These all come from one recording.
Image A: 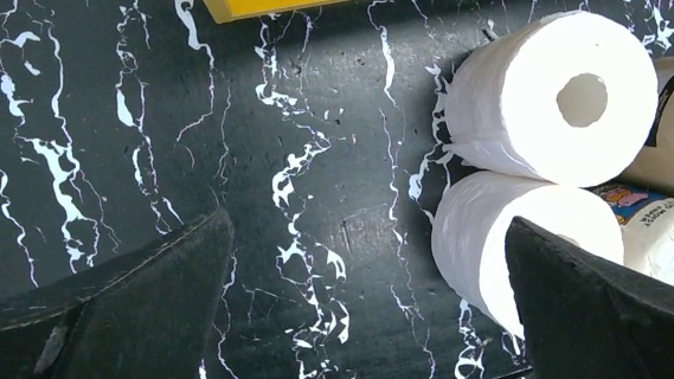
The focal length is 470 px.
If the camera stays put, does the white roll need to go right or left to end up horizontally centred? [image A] left
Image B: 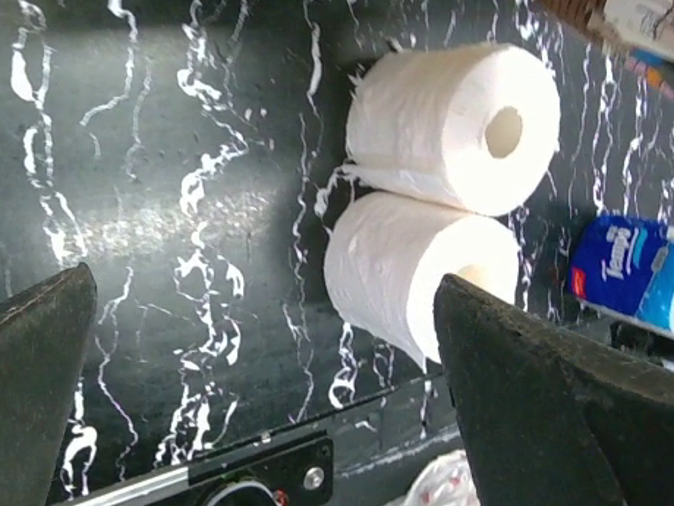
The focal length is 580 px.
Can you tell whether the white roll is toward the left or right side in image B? right
